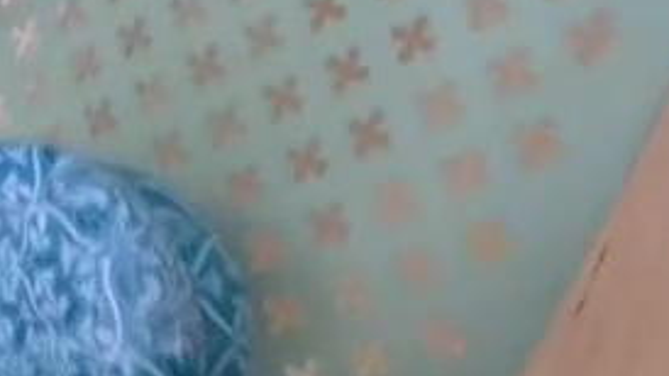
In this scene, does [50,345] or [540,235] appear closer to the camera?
[50,345]

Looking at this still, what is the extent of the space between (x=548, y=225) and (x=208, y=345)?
0.053 meters

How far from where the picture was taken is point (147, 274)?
0.326ft

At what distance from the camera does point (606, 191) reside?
0.120 meters

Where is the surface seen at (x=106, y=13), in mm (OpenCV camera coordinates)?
(-43, -32, 146)

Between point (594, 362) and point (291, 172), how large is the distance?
0.152m

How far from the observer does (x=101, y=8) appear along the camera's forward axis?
0.146 m

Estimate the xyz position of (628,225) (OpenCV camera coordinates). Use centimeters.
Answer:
(8.5, 1.2, 25.1)

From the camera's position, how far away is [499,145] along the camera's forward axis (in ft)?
0.410

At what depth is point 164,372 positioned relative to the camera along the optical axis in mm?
97

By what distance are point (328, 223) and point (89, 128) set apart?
0.164ft

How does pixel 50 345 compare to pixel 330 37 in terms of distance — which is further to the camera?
pixel 330 37

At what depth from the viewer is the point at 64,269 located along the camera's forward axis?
0.100 meters

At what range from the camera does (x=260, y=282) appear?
0.432 ft

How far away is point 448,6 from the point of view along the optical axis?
12.9 centimetres

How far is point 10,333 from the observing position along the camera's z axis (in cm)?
10.0

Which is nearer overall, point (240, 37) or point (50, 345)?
point (50, 345)

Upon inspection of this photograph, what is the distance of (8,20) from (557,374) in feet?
0.612

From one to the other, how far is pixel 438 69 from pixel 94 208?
0.190 ft

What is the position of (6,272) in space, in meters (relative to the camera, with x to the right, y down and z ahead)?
(-0.044, 0.011, 0.101)

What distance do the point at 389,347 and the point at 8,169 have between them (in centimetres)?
6.4
